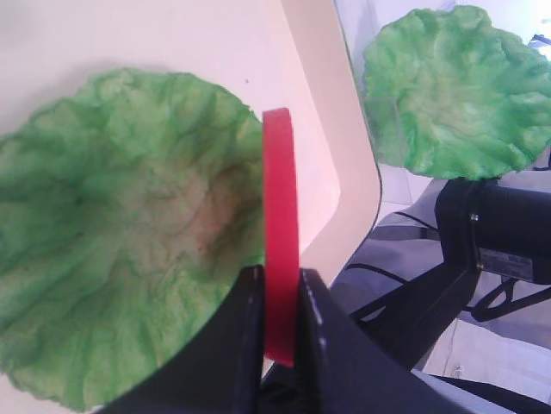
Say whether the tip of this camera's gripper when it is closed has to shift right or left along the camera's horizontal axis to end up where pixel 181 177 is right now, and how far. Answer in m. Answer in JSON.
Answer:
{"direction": "left", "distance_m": 0.036}

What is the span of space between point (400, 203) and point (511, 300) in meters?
0.275

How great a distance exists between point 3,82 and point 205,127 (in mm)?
64

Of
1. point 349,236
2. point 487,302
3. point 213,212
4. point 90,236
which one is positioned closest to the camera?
point 90,236

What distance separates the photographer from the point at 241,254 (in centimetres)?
18.4

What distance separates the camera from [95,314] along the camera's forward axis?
0.467 ft

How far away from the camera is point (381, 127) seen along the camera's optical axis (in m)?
0.271

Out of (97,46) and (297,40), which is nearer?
(97,46)

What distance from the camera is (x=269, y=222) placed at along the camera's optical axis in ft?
0.353

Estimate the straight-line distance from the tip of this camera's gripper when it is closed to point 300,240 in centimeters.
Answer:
13.7

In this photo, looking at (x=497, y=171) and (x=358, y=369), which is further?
(x=497, y=171)

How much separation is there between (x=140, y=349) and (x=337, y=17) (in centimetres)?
17.4

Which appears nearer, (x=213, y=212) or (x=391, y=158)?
(x=213, y=212)

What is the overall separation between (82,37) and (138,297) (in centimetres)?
9.2

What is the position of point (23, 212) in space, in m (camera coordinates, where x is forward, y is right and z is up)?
(0.121, -0.072, -0.007)

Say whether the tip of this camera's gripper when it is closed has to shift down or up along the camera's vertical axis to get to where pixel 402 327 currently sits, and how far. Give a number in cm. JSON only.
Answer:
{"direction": "down", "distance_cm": 12.1}

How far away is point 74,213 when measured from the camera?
0.131m

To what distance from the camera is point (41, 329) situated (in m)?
0.129

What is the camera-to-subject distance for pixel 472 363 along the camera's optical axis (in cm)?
360.4

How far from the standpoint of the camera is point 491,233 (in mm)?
438

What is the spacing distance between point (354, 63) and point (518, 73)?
93 mm

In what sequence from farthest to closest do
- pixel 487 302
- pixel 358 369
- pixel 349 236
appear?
pixel 487 302, pixel 349 236, pixel 358 369

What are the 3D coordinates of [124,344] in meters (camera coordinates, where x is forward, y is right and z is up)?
(0.152, -0.054, -0.056)

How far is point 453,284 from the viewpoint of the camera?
0.461 m

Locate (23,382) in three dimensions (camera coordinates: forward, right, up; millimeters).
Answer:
(127, -75, -58)

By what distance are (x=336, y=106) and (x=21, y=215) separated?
0.170 meters

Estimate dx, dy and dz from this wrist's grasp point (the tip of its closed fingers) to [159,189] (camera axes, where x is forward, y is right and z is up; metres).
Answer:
(0.029, -0.043, 0.028)
